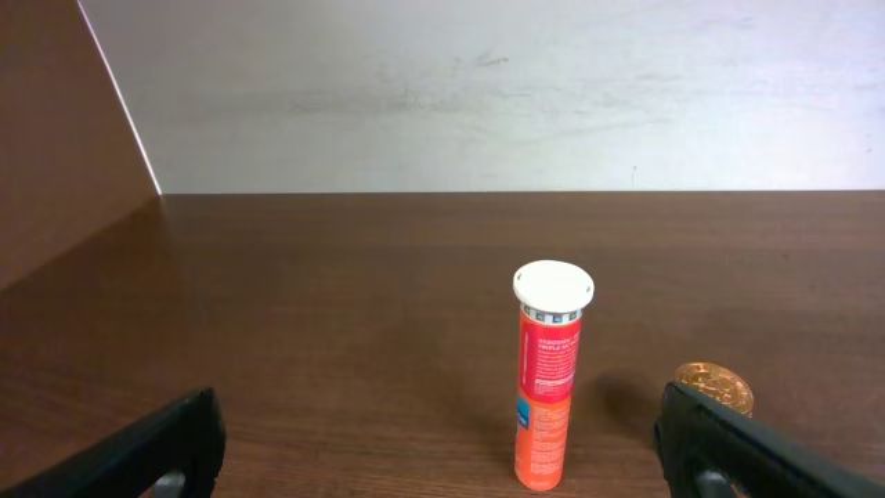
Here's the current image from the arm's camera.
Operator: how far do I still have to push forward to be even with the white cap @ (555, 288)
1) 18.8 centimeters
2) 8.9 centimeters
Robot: 2
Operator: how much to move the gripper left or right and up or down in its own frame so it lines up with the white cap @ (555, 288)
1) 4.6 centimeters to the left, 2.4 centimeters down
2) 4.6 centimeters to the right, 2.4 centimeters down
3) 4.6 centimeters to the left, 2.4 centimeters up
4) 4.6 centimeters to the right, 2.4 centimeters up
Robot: 2
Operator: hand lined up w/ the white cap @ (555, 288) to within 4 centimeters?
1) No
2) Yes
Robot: 1
